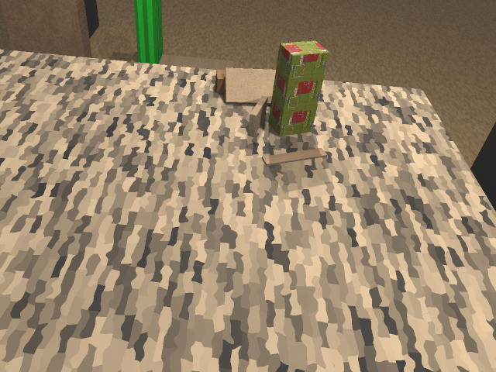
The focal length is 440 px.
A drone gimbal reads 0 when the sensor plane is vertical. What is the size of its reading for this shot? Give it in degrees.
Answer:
around 40 degrees
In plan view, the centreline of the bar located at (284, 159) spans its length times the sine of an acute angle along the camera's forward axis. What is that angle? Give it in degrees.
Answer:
around 20 degrees
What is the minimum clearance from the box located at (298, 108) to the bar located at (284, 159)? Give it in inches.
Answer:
around 2.0 inches
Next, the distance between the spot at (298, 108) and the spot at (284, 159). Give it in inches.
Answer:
around 3.8 inches
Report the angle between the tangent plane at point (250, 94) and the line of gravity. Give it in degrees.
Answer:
around 53 degrees
